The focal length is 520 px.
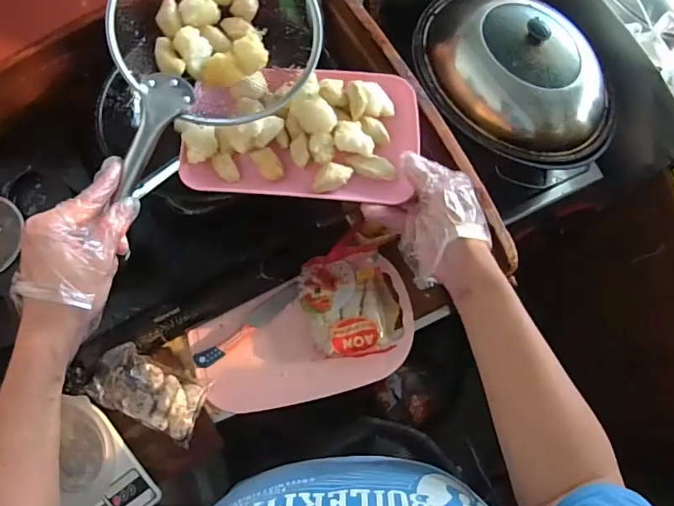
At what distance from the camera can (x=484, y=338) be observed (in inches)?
17.25

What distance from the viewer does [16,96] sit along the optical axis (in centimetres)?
63.0

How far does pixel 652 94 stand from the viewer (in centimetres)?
73.1

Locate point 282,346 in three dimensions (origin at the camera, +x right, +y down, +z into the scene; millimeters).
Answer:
(-81, 138, 754)

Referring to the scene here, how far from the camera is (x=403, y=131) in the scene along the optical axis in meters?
0.512

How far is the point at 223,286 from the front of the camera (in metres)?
0.743

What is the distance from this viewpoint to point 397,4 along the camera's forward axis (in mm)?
725

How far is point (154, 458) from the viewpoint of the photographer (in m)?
0.682

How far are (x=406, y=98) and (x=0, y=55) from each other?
0.539 metres

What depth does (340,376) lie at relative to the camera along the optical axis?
2.485 feet

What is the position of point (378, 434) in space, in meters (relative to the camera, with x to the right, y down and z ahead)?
(0.055, 0.222, 0.613)

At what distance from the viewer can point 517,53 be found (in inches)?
26.15

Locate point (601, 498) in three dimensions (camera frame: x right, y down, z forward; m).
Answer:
(0.215, 0.177, 0.329)

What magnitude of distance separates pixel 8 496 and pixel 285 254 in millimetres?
504
